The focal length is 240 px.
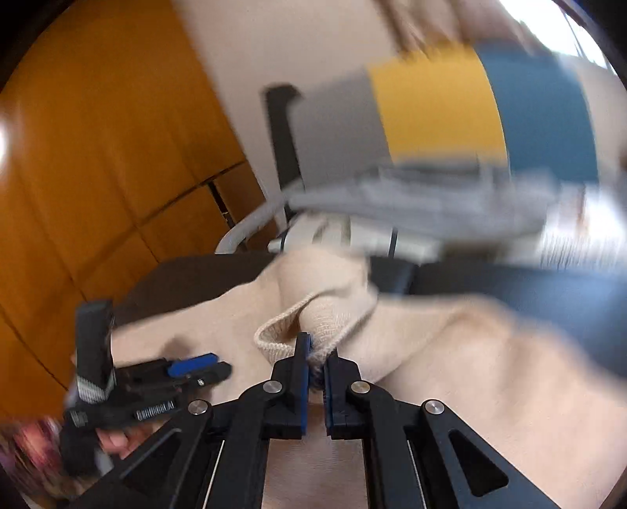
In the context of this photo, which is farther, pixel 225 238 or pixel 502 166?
pixel 225 238

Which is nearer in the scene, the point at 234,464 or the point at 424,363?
the point at 234,464

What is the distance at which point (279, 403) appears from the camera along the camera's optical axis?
7.8cm

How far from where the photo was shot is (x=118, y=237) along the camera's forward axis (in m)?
0.78

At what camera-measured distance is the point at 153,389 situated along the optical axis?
16.0cm

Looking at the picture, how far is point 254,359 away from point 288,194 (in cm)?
75.4

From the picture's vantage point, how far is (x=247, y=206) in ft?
4.35

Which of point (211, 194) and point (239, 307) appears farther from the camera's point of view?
point (211, 194)

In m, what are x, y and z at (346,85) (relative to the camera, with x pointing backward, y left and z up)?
(-0.641, -0.115, 0.651)

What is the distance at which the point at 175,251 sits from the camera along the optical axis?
39.50 inches

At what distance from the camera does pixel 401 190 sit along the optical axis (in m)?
0.57

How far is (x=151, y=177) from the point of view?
87.0cm

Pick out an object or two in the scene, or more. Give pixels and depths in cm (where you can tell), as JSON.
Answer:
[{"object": "sweater", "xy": [451, 352], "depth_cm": 15.7}, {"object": "ribbed cuff", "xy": [274, 333]}]

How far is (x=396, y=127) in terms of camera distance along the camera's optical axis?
62.1 centimetres

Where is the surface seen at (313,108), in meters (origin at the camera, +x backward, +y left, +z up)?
(-0.752, -0.002, 0.623)

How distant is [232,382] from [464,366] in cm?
21.3

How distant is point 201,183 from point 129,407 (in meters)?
1.20

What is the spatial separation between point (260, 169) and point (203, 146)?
0.39 meters
